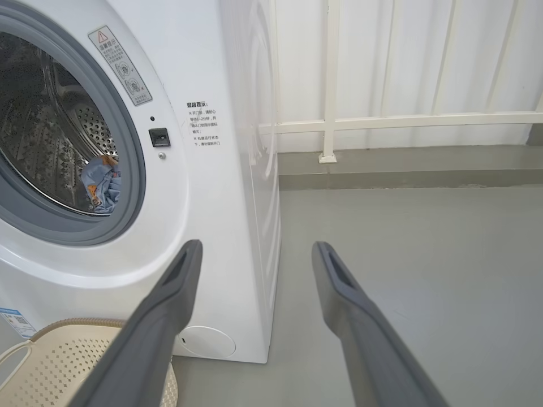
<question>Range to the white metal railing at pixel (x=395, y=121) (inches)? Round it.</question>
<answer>approx. 41 inches</answer>
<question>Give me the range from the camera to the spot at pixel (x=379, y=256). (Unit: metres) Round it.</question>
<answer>approx. 0.77 metres</answer>
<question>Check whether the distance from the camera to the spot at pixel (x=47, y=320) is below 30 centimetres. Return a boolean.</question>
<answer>false</answer>
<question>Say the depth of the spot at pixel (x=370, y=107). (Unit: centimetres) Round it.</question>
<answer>approx. 104 centimetres</answer>
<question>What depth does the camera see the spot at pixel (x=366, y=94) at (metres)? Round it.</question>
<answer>approx. 1.02 metres</answer>
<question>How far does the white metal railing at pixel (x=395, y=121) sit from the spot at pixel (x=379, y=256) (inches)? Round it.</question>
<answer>approx. 21 inches</answer>
